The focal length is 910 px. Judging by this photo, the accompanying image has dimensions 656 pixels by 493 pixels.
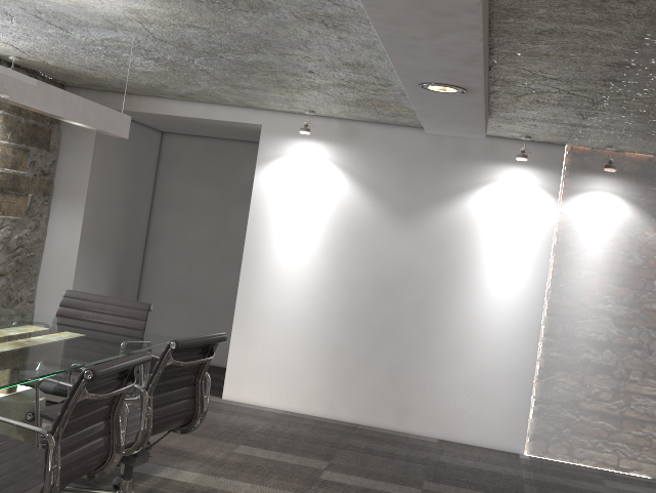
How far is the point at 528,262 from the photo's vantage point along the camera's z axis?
6328 mm

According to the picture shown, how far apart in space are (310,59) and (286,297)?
2514 mm

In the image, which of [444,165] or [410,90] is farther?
[444,165]

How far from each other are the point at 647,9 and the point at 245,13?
62.7 inches

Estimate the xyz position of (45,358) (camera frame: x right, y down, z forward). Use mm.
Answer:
(-1035, 408, 3333)

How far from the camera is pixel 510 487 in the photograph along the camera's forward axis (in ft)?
17.6

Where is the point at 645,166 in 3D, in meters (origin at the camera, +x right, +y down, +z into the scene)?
(0.95, -0.24, 2.71)

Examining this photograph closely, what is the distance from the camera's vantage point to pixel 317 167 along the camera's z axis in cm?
659

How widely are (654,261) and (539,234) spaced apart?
13.1ft

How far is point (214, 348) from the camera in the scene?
12.5 feet

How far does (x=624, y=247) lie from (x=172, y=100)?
4.56 m

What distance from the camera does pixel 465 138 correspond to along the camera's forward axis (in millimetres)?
6409

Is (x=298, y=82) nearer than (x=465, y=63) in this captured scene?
No

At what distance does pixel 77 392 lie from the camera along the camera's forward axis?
101 inches

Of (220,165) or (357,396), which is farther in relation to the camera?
(220,165)

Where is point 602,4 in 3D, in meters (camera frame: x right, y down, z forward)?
(0.87, -0.77, 2.87)

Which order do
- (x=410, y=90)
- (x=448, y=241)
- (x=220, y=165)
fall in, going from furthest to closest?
(x=220, y=165) > (x=448, y=241) > (x=410, y=90)

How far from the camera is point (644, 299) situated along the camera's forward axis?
8.01 ft

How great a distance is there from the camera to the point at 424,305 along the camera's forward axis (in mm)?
6451

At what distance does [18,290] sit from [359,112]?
2850 millimetres

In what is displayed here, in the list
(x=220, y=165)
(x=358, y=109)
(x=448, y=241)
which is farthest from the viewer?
(x=220, y=165)

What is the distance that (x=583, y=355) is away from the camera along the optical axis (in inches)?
143

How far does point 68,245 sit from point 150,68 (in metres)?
2.03
